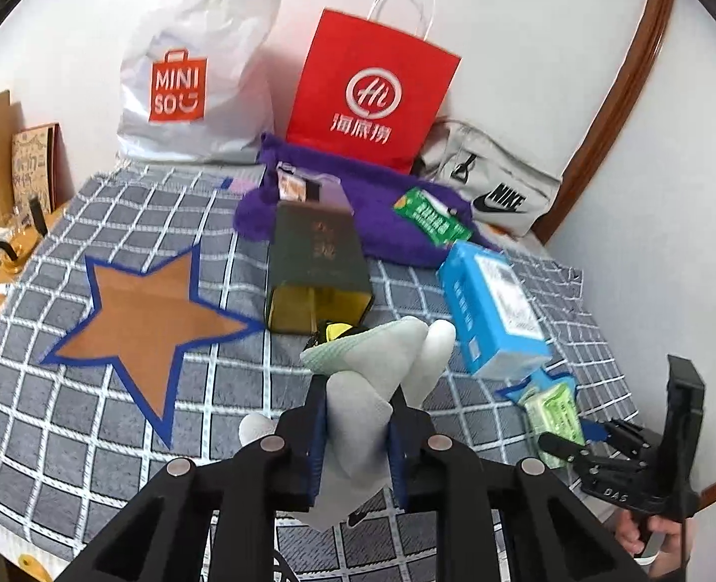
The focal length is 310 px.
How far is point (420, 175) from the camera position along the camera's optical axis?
0.567 m

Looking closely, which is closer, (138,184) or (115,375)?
(115,375)

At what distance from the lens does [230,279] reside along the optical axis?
0.273m

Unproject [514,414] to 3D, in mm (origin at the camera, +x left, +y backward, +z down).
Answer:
(-164, -275, 127)

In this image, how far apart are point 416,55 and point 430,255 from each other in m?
0.319

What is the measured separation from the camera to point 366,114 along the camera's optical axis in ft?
1.425

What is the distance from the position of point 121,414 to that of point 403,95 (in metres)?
0.530

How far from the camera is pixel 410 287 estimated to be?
14.04 inches

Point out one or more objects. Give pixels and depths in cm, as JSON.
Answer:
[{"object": "purple fluffy cloth", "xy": [399, 238], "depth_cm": 35.9}, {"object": "red paper bag", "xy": [373, 89], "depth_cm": 40.3}, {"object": "white Miniso bag", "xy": [192, 68], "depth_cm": 26.4}, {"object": "dark green box", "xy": [316, 264], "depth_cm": 23.7}]

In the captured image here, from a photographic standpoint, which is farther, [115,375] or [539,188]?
[539,188]

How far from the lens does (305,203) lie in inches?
11.56

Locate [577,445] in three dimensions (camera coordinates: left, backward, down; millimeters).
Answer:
(-186, -186, 127)

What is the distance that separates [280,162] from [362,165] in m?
0.139

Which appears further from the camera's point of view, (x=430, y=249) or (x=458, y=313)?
(x=430, y=249)

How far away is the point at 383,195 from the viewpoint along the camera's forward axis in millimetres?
493

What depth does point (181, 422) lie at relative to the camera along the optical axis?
17.3 cm

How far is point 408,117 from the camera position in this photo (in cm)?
44.5

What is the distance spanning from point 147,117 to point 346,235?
33.9 centimetres
